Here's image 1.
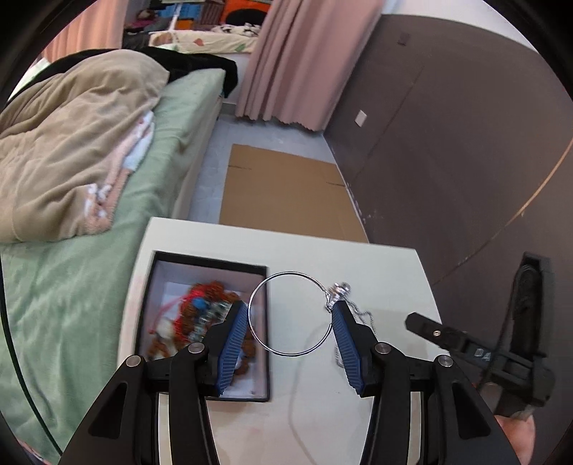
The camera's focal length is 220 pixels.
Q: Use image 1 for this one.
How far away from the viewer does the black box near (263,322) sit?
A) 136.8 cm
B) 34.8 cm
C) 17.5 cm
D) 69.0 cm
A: C)
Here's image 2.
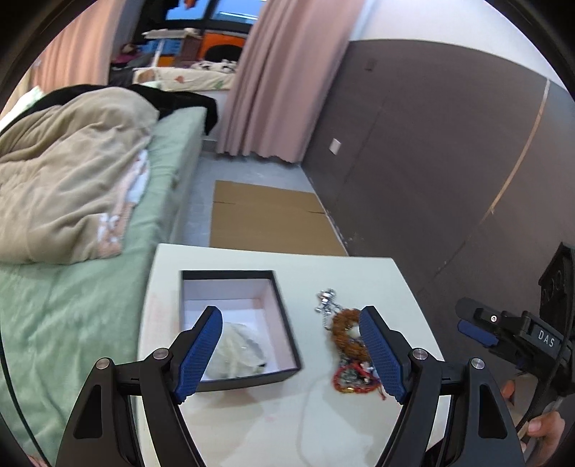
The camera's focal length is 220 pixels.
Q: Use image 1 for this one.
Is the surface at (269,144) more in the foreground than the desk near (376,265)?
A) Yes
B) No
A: B)
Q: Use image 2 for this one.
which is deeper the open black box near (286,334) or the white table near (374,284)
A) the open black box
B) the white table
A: B)
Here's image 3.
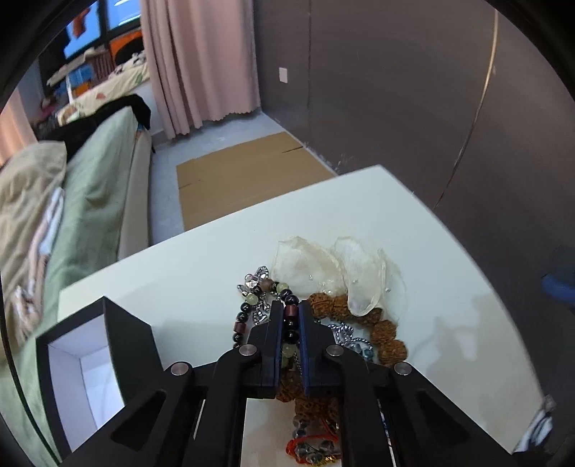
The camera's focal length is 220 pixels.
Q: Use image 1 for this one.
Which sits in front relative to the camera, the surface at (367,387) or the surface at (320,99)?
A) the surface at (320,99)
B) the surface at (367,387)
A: B)
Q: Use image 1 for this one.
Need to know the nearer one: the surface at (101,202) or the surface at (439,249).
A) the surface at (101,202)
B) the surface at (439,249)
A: A)
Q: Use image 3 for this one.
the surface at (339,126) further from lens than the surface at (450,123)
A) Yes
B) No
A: A)
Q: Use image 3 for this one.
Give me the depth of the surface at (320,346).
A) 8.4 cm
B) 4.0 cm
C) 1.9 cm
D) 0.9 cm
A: A)
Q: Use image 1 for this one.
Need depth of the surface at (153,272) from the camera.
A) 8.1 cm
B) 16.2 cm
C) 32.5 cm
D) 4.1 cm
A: B)
